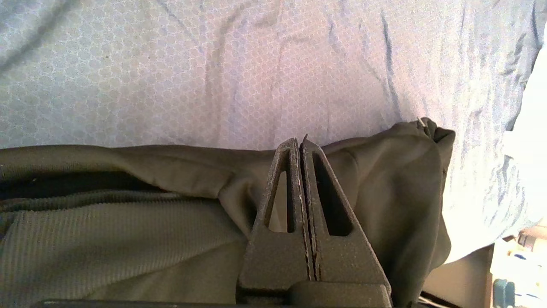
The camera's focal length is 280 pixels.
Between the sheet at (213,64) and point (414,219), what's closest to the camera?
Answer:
The sheet at (213,64)
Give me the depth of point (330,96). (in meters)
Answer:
0.340 m
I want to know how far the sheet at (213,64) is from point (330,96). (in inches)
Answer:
6.1 in
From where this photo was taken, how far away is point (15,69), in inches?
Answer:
6.5 in
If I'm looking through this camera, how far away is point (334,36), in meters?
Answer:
0.340 m
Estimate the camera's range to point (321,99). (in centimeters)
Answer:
33.1 cm
